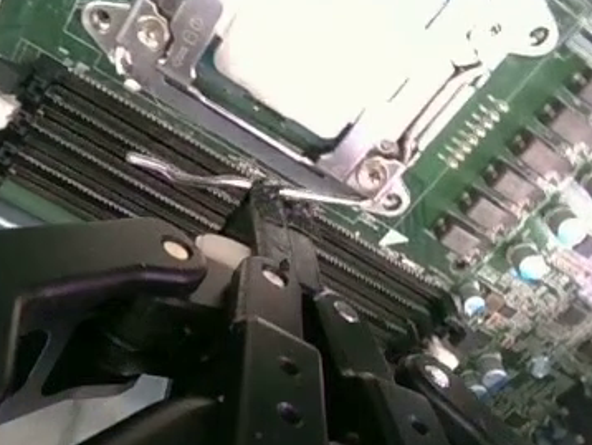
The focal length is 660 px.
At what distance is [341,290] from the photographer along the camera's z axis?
207 millimetres

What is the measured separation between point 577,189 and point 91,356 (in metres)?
0.148

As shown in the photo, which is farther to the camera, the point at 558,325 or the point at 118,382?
the point at 558,325

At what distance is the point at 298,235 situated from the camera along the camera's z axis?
0.149 m

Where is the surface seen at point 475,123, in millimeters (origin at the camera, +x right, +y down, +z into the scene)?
(47, -26, 184)

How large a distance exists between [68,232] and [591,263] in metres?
0.167

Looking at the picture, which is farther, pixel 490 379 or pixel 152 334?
pixel 490 379

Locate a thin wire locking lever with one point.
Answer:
(224, 181)

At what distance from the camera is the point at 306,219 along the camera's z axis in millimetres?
194

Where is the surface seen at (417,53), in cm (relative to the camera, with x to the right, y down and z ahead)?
(2.9, -4.1, 16.7)

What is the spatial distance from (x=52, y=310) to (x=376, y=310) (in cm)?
14.0

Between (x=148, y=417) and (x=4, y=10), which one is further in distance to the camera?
(x=4, y=10)

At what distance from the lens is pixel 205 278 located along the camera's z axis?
0.116 metres

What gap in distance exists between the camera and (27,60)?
0.168 metres

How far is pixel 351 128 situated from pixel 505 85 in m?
0.041

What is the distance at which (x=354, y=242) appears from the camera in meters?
0.199

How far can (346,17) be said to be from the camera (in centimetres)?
16.0

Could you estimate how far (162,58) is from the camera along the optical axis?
0.542 ft
